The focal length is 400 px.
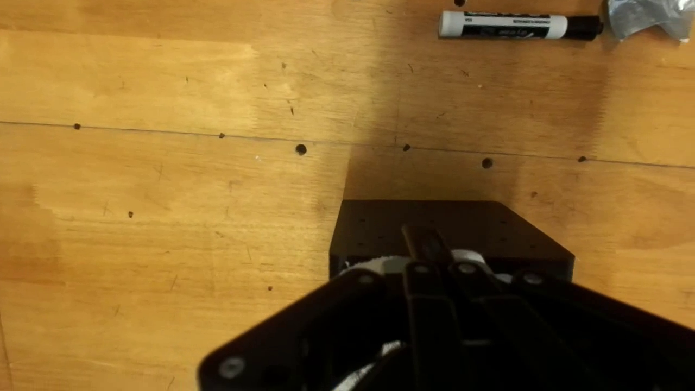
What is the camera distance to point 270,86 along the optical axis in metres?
0.333

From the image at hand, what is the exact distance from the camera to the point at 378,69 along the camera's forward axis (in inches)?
12.82

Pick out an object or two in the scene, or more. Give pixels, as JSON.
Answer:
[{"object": "towel", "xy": [366, 265]}]

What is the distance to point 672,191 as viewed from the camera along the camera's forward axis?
336 millimetres

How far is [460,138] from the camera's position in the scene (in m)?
0.335

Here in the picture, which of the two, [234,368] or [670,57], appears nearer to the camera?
[234,368]

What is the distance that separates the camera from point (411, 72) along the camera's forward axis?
32.5 centimetres

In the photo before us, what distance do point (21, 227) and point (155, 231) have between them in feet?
0.422

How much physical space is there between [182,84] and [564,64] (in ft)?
1.028

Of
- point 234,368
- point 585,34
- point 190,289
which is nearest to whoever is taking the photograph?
point 234,368

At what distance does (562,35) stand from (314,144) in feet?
0.690

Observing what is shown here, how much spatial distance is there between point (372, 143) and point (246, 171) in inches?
4.45

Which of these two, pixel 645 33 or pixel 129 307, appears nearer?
pixel 645 33

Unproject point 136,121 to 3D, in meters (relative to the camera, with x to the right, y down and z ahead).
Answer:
(-0.185, -0.066, 0.346)

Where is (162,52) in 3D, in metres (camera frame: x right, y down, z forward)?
(-0.155, -0.121, 0.331)

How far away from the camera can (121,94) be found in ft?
1.119

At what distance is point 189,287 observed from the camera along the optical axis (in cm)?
37.9

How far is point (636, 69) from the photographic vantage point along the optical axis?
316mm
